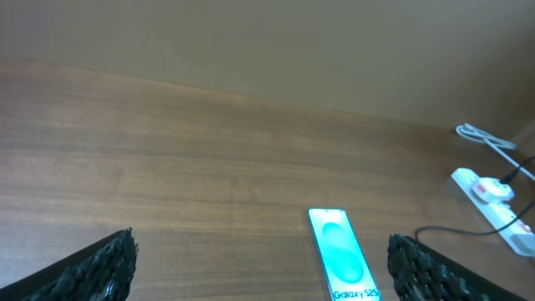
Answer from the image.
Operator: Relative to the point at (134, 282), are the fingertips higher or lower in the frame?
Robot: In the frame, the fingertips appear higher than the point at (134, 282).
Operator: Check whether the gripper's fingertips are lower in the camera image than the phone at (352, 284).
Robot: No.
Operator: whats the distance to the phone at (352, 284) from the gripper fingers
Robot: Close to 31.7 cm.
